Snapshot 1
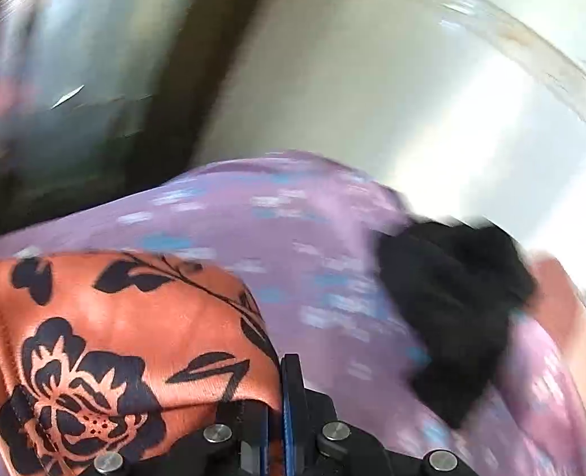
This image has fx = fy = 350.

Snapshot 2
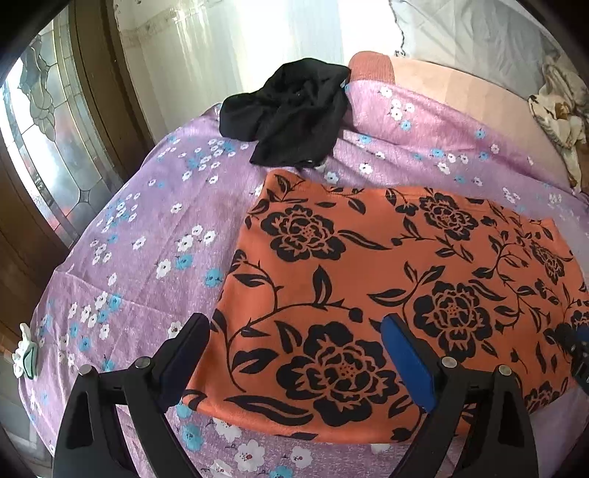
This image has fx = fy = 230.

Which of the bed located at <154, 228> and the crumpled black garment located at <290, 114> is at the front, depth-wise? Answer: The bed
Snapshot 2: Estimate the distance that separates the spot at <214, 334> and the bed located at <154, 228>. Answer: About 225 mm
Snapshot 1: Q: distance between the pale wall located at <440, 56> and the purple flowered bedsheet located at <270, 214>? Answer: About 534 mm
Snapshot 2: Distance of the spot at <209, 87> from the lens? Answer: About 639 mm
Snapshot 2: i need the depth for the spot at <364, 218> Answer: About 221 mm
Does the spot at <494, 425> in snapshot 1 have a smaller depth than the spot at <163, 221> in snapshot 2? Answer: No
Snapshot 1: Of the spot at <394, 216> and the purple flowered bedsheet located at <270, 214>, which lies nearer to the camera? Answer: The purple flowered bedsheet located at <270, 214>
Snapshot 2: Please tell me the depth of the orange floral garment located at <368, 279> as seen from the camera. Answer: About 169 mm
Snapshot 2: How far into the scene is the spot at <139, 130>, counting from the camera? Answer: About 672 mm
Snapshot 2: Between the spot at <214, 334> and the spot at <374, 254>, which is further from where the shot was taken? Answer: The spot at <374, 254>
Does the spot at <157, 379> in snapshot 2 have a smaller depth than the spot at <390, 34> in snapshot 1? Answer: Yes
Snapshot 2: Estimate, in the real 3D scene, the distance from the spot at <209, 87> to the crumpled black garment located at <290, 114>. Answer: About 584 mm
